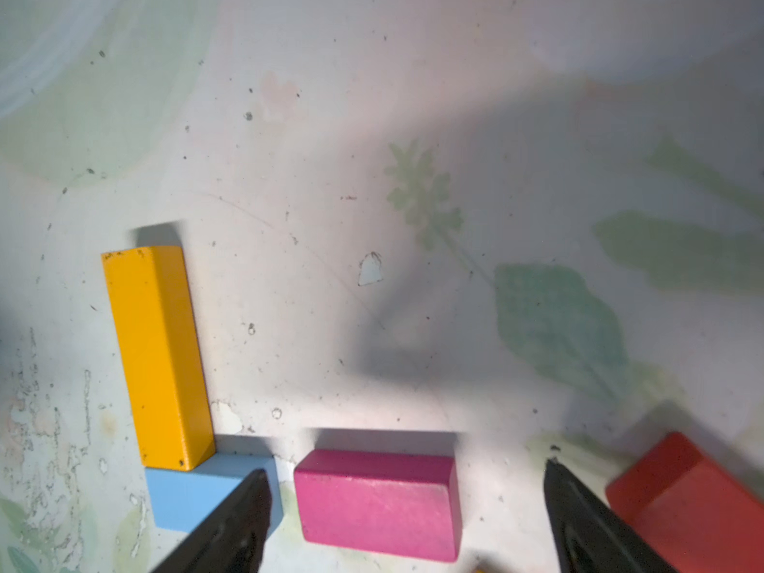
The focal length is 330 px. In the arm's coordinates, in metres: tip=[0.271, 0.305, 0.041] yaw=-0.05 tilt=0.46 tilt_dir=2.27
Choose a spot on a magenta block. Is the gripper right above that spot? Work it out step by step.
Magenta block: at (376, 499)
Spot straight below the gripper: (422, 426)
Error right in the picture ≈ -0.013 m
Error up in the picture ≈ -0.022 m
Picture right, in the arm's axes = (cos(yaw), sin(yaw)) = (cos(-0.05), sin(-0.05)) = (0.999, -0.050)
Picture up, in the arm's axes = (-sin(yaw), cos(yaw)) = (0.050, 0.999)
Move = error right · picture right + error up · picture up = -0.013 · (0.999, -0.050) + (-0.022) · (0.050, 0.999) = (-0.014, -0.021) m
Target = tip + move = (0.271, 0.305) + (-0.014, -0.021) = (0.257, 0.284) m
Length of the move = √((-0.014)² + (-0.021)²) = 0.025 m
Lined up (within 0.02 m)? 0.025 ≥ 0.02, so no
